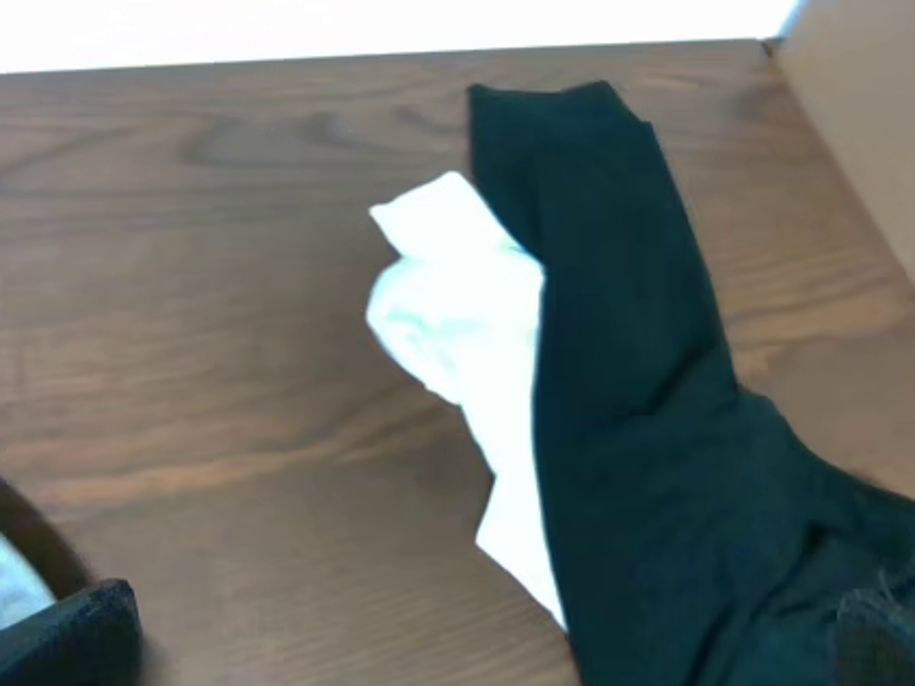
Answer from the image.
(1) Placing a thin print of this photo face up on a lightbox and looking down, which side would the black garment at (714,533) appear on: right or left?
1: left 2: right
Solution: 2
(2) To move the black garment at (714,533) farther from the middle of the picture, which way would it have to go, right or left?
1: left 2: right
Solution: 2
